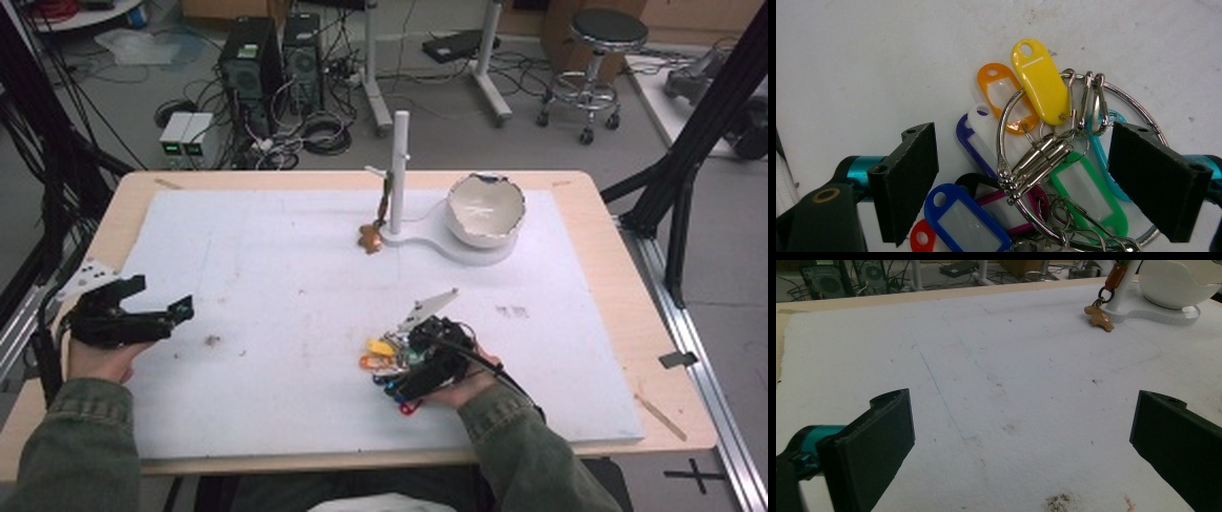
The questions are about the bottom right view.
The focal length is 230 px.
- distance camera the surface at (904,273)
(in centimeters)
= 180.9
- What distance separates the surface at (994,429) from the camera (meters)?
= 0.204
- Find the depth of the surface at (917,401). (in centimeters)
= 21.6
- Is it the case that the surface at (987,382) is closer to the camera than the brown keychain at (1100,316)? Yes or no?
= yes
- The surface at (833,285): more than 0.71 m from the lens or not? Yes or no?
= yes
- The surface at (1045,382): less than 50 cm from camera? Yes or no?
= yes
